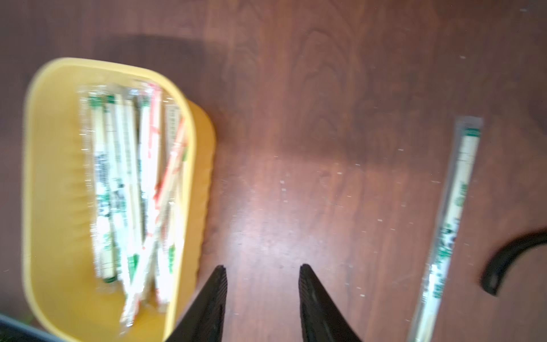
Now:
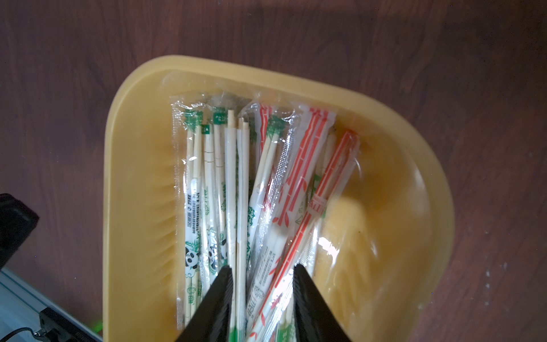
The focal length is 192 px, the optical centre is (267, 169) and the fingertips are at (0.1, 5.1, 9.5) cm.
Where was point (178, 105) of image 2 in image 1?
[82, 93]
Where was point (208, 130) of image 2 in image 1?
[108, 110]
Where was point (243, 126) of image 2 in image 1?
[128, 104]
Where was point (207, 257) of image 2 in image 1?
[114, 201]
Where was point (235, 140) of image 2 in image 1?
[123, 113]
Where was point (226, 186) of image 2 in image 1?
[119, 144]
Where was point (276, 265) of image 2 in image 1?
[156, 191]
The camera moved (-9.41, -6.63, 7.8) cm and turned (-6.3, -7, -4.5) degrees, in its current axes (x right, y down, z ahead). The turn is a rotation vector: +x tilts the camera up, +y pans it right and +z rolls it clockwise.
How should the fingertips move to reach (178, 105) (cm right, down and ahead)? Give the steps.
Match in image 1: (82, 93)
Lens distortion: small
With the camera's turn undone = (82, 93) rotated by (6.3, 7, 4.5) degrees = (121, 64)
Disparity in x = 121 - 178 = -57 px
Pixels from centre = 121 - 267 = -146 px
Depth = (focal length * move right - pixels from centre * move ahead) / disparity = (192 * (-9.41) - (-146) * 7.8) / (-57) = (-1806.72 - (-1138.8)) / (-57) = -667.92 / (-57) = 11.7 cm
Right of the camera ≈ -5.5 cm
Down from the camera ≈ -3.7 cm
Offset = (right, down, depth) - fingertips = (-5.5, -3.7, 11.7) - (0.1, 5.1, 9.5) = (-5.6, -8.8, 2.2) cm
Is that point where the fingertips would close? no
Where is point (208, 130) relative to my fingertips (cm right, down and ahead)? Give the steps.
Match in image 1: (108, 110)
Lens distortion: small
With the camera's turn undone = (108, 110) rotated by (6.3, 7, 4.5) degrees = (144, 81)
Disparity in x = 144 - 208 = -64 px
Pixels from centre = 144 - 267 = -123 px
Depth = (focal length * move right - pixels from centre * move ahead) / disparity = (192 * (-9.41) - (-123) * 7.8) / (-64) = (-1806.72 - (-959.4)) / (-64) = -847.32 / (-64) = 13.2 cm
Right of the camera ≈ -4.1 cm
Down from the camera ≈ -2.5 cm
Offset = (right, down, depth) - fingertips = (-4.1, -2.5, 13.2) - (0.1, 5.1, 9.5) = (-4.2, -7.6, 3.7) cm
Is that point where the fingertips would close? no
